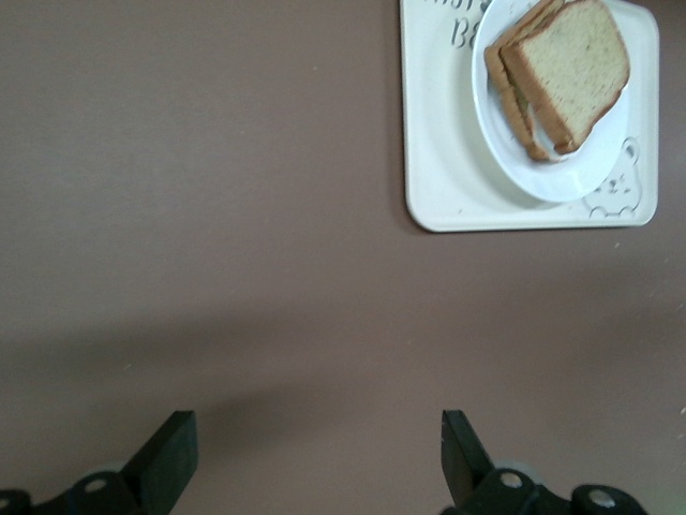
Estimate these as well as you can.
Q: The point at [423, 298] is it farther from camera than the point at [140, 126]?
A: yes
Q: Camera distance of the point at [443, 166], in cm? A rough figure will do. Answer in a sentence.
A: Along the camera's viewing axis, the point at [443, 166] is 40 cm out.
Q: What's the depth of the point at [483, 160] in this frame, in cm? A rough figure will do. Answer in a sentence.
A: The distance from the camera to the point at [483, 160] comes out to 42 cm.
Q: what is distance between the point at [563, 100] and the point at [177, 68]
(in cm) A rough figure will do. Answer in a sentence.
A: The real-world distance between the point at [563, 100] and the point at [177, 68] is approximately 33 cm.
Q: Could you estimate how far the point at [31, 69] is from the camera, in cm? A rough figure will do. Answer in a sentence.
A: Relative to the camera, the point at [31, 69] sits at a depth of 26 cm.
Q: Depth of the point at [563, 100] minus depth of the point at [177, 68], in cm? A rough figure will do. Answer in a sentence.
A: Relative to the camera, the point at [563, 100] is deeper than the point at [177, 68] by 8 cm.
